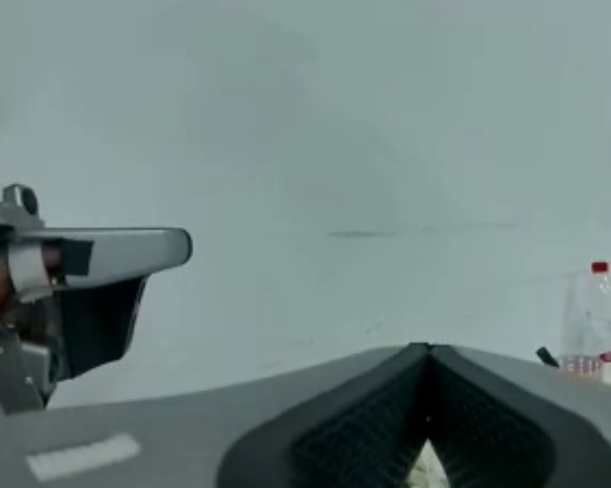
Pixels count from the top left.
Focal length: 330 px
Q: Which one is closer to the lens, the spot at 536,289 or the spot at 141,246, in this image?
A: The spot at 141,246 is nearer the lens.
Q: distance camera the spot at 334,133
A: Approximately 18.1 in.
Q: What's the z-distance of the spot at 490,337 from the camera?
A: 18.7 in from the camera.
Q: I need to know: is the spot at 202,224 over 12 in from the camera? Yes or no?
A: Yes.
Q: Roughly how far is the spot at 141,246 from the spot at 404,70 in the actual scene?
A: Estimated: 18.3 in.
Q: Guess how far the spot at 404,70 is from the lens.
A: It's about 18.7 in away.
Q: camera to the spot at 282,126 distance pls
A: The depth is 17.8 in.
